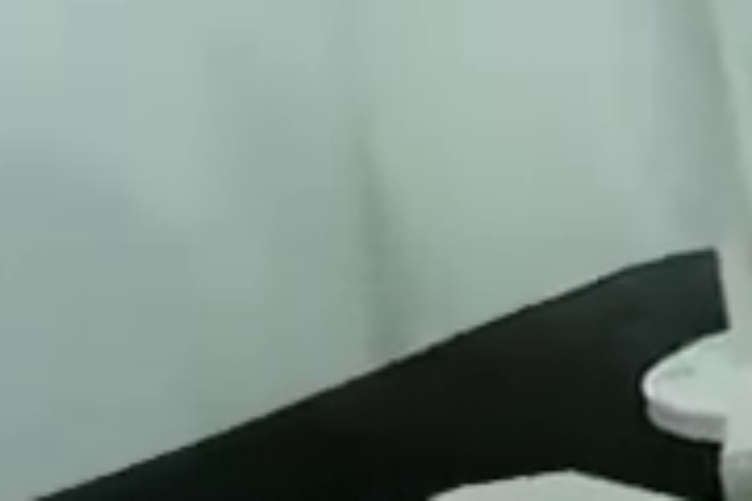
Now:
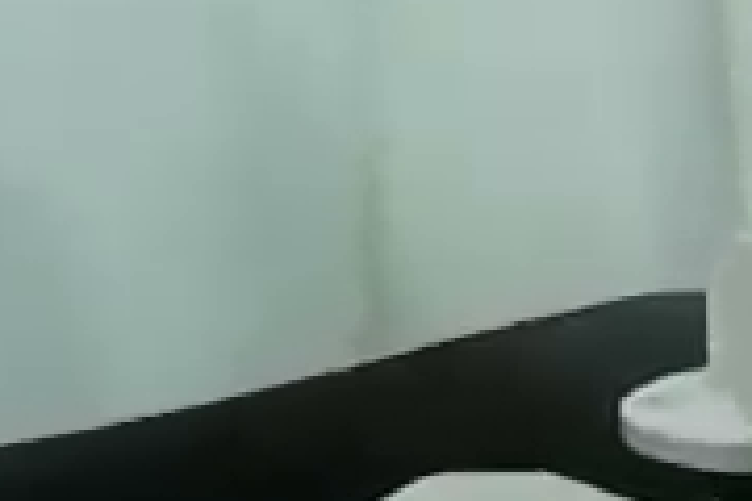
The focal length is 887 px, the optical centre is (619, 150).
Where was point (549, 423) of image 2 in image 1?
[570, 408]
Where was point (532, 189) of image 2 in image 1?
[532, 168]
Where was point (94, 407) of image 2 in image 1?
[113, 449]
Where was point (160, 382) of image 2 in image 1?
[177, 414]
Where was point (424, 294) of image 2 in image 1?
[433, 288]
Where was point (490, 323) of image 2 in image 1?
[505, 309]
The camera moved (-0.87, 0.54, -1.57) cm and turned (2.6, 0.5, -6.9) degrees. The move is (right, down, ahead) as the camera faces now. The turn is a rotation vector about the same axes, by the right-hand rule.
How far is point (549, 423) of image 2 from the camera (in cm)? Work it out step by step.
Match in image 1: (570, 408)
Lens distortion: too large to triangulate
Depth by eye ≈ 44.3 cm
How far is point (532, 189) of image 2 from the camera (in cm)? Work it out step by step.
Match in image 1: (532, 168)
Lens distortion: small
Without the rotation = (532, 168) rotated by (-2.6, -0.5, 6.9) degrees = (520, 197)
Disparity in x = 520 − 532 = -12 px
Pixels from centre = 520 − 619 = -99 px
Depth = (focal length × move right − pixels from centre × move ahead) / disparity = (887 × (-0.87) − (-99) × (-1.57)) / (-12) = (-771.69 − 155.43) / (-12) = -927.12 / (-12) = 77.3 cm
